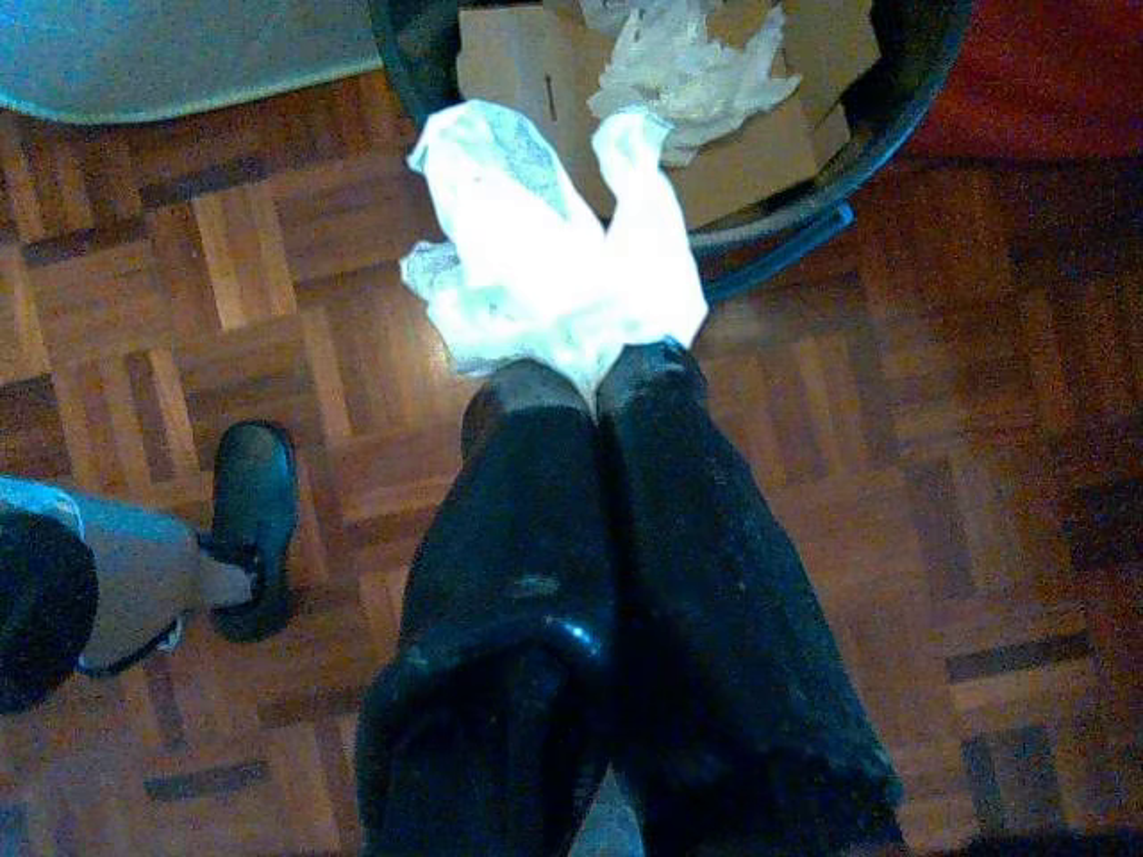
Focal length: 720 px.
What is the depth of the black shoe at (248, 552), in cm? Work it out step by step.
Actual size ~ 20.3 cm
Edge pixels: (242, 640), (258, 421)
Size in pixels = sqrt((258 - 242)**2 + (640 - 421)**2) = 220 px
Depth = focal length * actual size / size in pixels = 720 * 20.3 / 220 = 66.4 cm
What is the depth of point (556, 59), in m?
0.47
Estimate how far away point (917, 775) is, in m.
0.66
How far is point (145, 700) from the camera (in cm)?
69.7
